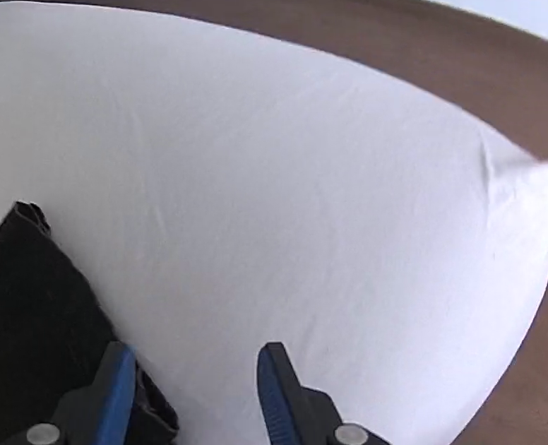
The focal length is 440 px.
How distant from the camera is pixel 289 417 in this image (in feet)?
0.271

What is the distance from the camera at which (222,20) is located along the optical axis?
1.255 meters

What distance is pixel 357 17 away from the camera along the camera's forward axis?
3.462ft

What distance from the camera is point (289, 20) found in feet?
3.753

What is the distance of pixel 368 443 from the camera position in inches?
2.77
